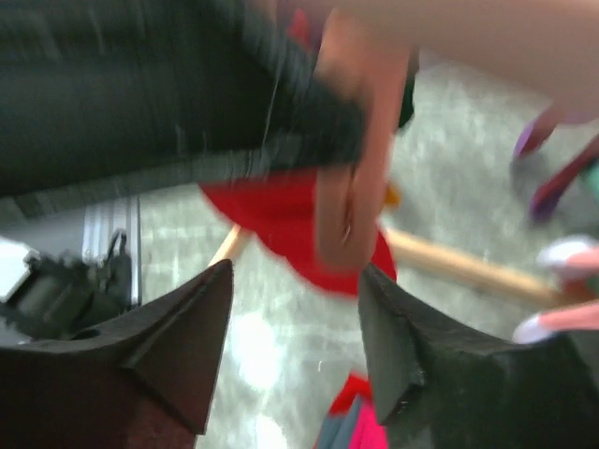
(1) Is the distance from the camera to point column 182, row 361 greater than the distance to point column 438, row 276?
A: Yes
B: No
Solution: B: No
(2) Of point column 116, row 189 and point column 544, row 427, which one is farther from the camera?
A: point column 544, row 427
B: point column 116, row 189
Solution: B: point column 116, row 189
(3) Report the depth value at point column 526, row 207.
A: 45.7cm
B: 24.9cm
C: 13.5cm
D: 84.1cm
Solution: A: 45.7cm
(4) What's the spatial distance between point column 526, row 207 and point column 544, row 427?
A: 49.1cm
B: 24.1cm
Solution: A: 49.1cm
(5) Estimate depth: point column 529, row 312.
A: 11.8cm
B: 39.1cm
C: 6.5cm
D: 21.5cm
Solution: B: 39.1cm
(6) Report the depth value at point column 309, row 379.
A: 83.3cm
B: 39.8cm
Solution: B: 39.8cm
